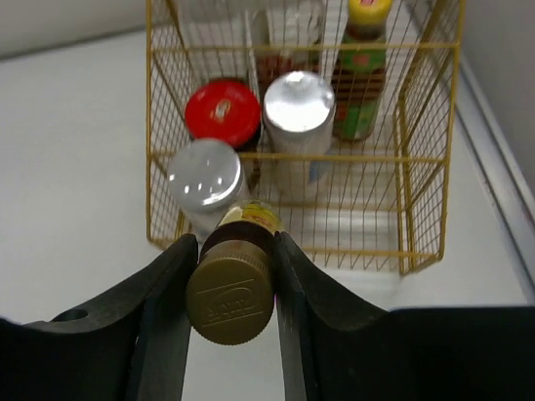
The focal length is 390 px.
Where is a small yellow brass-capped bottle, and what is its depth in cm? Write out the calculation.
Position in the image: (229, 295)
Opposite edges: (197, 268), (273, 275)
Size in pixels = √((273 - 197)² + (275 - 268)²) = 76 px
Actual size ≈ 2.3 cm
Distance from the camera = focal length × actual size / size in pixels = 390 × 2.3 / 76 = 11.8 cm
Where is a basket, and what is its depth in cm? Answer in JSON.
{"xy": [377, 220], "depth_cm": 45.0}
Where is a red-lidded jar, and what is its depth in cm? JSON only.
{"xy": [223, 110], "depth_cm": 32.8}
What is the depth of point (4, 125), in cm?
56.2
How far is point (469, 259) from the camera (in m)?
0.427
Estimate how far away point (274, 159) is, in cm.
35.1
